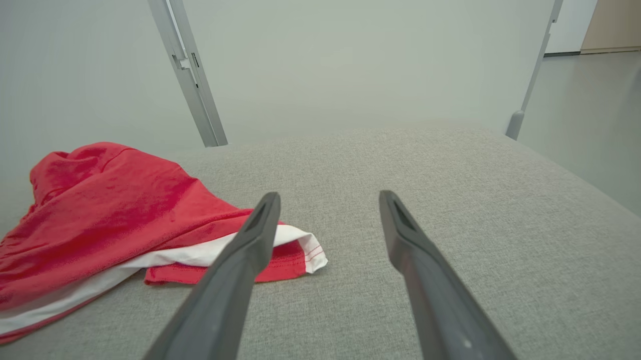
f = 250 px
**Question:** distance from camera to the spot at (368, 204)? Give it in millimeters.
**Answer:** about 272 millimeters

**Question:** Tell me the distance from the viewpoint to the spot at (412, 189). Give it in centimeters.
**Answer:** about 28.8 centimeters

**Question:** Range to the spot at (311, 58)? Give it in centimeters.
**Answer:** about 66.0 centimeters

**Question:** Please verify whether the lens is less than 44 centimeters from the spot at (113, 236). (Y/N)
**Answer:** Y

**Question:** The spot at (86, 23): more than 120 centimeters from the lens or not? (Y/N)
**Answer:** N

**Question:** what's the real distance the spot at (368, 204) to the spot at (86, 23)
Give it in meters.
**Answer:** about 0.788 meters

